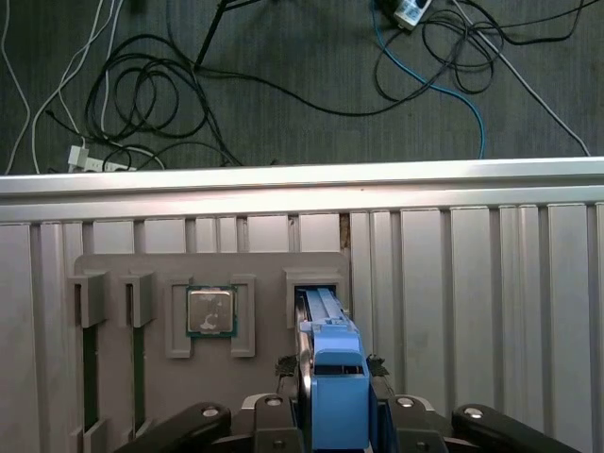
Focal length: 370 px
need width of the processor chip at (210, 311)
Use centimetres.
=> Probably around 3.5 cm.
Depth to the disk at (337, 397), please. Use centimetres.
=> About 12.7 cm.
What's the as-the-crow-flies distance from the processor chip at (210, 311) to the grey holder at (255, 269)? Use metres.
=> Close to 0.044 m.
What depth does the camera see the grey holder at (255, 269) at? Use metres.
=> Roughly 0.282 m.
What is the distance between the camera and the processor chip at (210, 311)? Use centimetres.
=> Approximately 27.0 cm.
